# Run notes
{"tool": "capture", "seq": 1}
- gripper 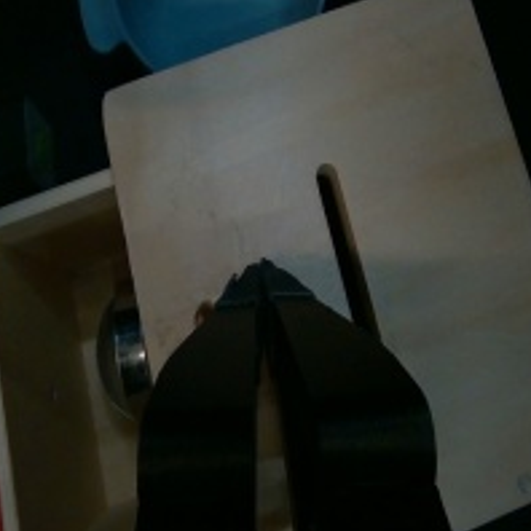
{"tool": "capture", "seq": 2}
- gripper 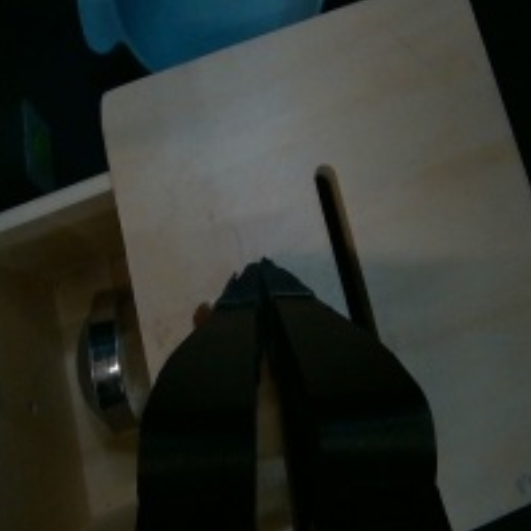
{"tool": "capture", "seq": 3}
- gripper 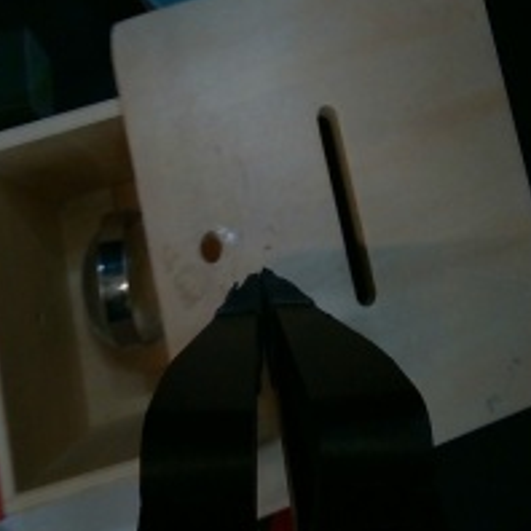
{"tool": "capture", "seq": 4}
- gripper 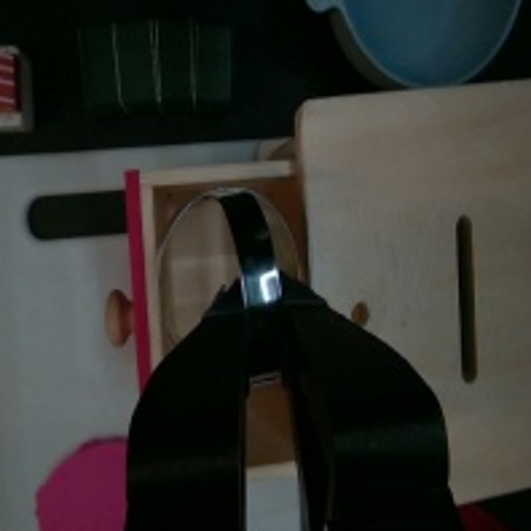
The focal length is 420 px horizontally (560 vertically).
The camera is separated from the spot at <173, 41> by 268 millimeters.
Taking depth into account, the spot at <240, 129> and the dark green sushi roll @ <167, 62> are 66 millimeters apart.
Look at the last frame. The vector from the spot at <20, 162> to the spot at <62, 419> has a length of 142 millimeters.
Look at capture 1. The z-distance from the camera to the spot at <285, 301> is 118 millimeters.
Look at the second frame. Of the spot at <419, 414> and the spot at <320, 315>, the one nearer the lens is the spot at <419, 414>.
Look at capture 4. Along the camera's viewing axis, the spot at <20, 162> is 283 millimeters out.
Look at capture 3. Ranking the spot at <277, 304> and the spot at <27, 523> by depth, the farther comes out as the spot at <27, 523>.
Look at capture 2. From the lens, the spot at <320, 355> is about 90 millimeters away.
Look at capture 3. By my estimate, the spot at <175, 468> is 70 millimeters from the camera.
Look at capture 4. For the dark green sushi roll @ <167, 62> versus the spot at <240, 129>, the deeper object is the spot at <240, 129>.
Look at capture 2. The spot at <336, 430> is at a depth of 73 millimeters.
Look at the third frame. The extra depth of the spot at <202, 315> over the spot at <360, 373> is 68 millimeters.
